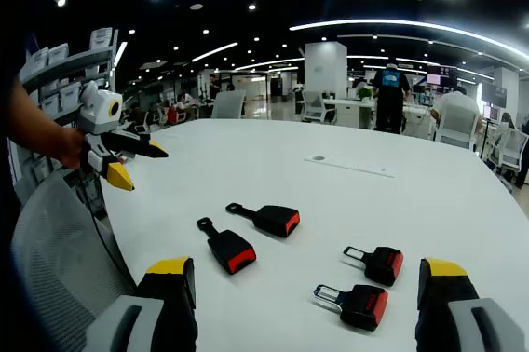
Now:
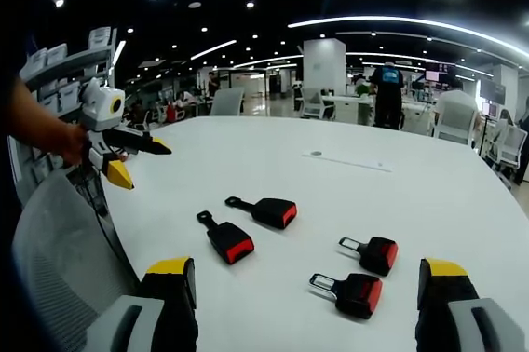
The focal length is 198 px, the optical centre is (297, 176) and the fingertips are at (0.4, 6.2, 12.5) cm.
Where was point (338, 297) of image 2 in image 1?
[343, 309]
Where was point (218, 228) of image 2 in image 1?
[219, 236]
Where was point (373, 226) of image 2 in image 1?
[377, 234]
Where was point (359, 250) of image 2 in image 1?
[363, 259]
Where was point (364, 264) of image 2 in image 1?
[369, 275]
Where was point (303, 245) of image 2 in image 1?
[305, 253]
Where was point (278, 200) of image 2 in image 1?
[281, 208]
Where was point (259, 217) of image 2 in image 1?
[261, 225]
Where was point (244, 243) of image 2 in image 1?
[246, 253]
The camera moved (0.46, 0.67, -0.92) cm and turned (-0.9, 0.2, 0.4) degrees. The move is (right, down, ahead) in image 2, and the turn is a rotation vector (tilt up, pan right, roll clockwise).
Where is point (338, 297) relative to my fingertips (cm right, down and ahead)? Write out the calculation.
Same point in image 1: (343, 309)
Lens distortion: too large to triangulate
Depth by eye: about 19.6 cm
Right of the camera: about 4.7 cm
Down from the camera: about 14.2 cm
Offset = (right, down, depth) - fingertips = (4.7, 14.2, 19.6) - (0.4, 6.2, 12.5) = (4.3, 8.0, 7.1) cm
Between the fingers? no
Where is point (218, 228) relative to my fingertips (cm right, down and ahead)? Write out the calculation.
Same point in image 1: (219, 236)
Lens distortion: small
Corrected for the turn = (219, 236) rotated by (0.9, -0.2, -0.4) degrees = (219, 233)
Parallax in y = 233 - 228 = 5 px, too small to triangulate
Depth by eye: about 29.6 cm
Right of the camera: about -13.0 cm
Down from the camera: about 8.5 cm
Offset = (right, down, depth) - fingertips = (-13.0, 8.5, 29.6) - (0.4, 6.2, 12.5) = (-13.4, 2.3, 17.1) cm
Between the fingers? no
